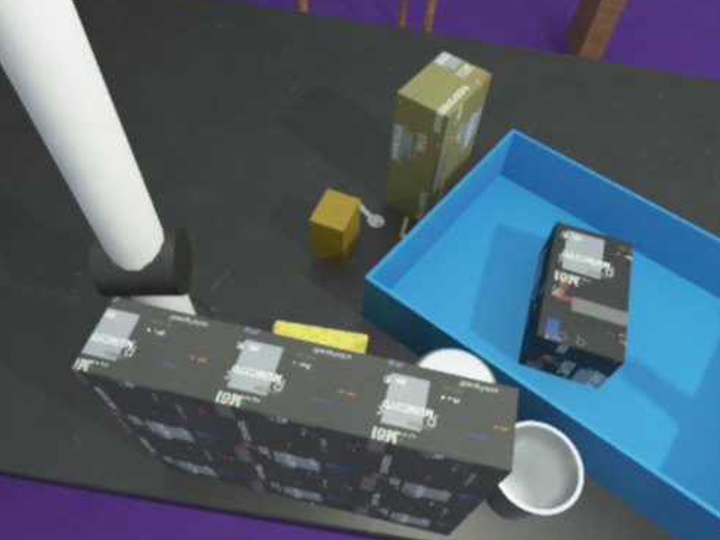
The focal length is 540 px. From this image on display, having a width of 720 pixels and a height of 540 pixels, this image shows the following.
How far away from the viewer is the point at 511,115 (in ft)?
2.68

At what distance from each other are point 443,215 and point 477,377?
0.791 feet

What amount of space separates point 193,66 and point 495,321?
592mm

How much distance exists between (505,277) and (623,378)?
17.0cm

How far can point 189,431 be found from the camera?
382 mm

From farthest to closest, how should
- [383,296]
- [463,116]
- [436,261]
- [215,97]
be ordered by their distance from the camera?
[215,97]
[436,261]
[463,116]
[383,296]

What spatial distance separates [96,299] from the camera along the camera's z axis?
59.8 cm

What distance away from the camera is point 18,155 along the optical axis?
71.9cm

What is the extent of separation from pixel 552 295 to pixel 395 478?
0.910 feet

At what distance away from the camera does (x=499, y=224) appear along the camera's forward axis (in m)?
0.69

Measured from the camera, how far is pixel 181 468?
0.48 meters

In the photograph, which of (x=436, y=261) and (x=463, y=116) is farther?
(x=436, y=261)

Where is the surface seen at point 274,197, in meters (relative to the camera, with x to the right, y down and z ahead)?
(-0.106, -0.090, 0.697)

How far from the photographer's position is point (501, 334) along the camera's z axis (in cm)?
58.9

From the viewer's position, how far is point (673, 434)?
528 mm

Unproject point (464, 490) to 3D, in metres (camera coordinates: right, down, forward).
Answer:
(0.070, 0.147, 0.350)

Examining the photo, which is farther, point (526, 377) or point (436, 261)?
point (436, 261)
